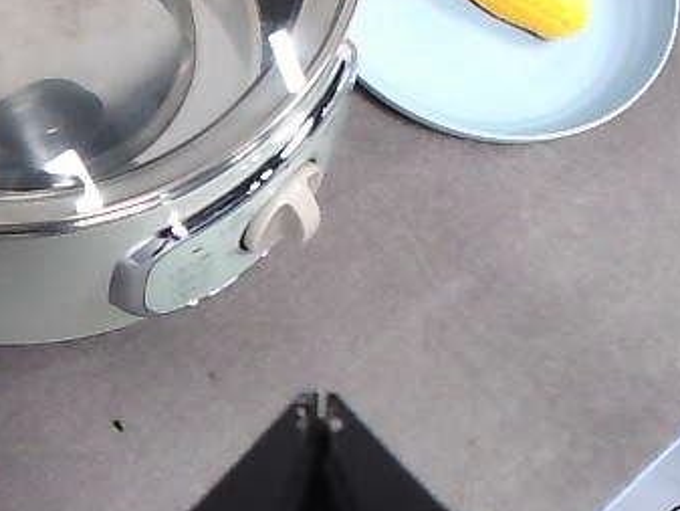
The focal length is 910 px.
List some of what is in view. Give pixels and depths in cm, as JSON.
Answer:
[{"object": "steamer", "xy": [41, 269], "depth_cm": 27.1}]

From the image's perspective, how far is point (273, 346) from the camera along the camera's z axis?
0.392 metres

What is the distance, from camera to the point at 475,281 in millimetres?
417

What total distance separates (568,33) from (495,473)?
0.214 meters

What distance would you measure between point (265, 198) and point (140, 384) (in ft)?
0.408

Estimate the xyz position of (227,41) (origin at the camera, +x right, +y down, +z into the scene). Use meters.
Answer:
(-0.048, -0.090, 0.383)

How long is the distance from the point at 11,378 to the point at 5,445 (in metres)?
0.026

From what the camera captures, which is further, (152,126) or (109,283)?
(152,126)

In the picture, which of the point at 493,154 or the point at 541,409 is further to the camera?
the point at 493,154

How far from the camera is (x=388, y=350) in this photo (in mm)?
400

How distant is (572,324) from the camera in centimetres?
41.9

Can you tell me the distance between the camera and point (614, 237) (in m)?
0.437

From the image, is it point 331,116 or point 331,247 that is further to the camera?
point 331,247

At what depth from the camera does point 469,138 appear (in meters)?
0.431

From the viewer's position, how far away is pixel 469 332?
40.9 centimetres

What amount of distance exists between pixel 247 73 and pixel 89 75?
6.4cm

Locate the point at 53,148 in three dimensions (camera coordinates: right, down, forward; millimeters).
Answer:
(-113, -42, 358)

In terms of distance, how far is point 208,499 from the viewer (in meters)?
0.098
